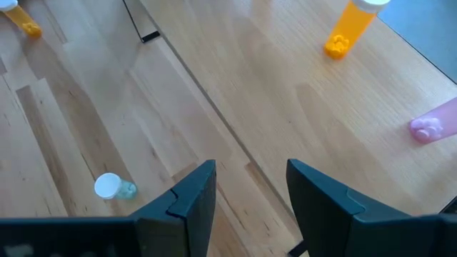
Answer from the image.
To shove the white cap located at (108,182) toward the middle of the image, which side of it do you press on, left or right?
left

Sweeping the orange bottle located at (360,11) away from the pink bottle located at (433,126) means moving it which way in the image, left or right?
left

Split the photo with one vertical cut so the white cap located at (108,182) and the orange bottle located at (360,11) land in different parts: is the white cap located at (108,182) in the right or left part?
left

In 'the white cap located at (108,182) is ___ the camera than the orange bottle located at (360,11)', which phrase, closer to or farther from, would make the sentence wrong?
closer to

Would the white cap located at (108,182) lead if the orange bottle located at (360,11) and the white cap located at (108,182) got reeled in toward the camera together?
no

